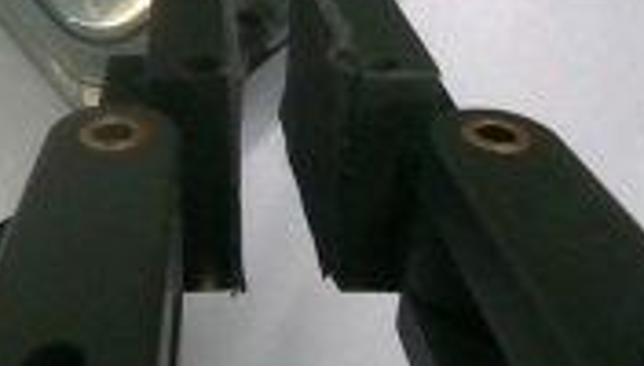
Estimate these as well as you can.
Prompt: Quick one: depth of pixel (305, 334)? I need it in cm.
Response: 14.3 centimetres.

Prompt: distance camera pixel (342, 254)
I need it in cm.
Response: 9.5 centimetres.

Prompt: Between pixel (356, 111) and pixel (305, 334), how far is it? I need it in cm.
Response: 6.6 centimetres.

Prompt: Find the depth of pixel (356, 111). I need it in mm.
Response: 87 millimetres.

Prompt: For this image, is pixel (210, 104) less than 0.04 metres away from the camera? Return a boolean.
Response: False

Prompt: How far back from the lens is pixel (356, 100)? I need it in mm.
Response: 86 millimetres.

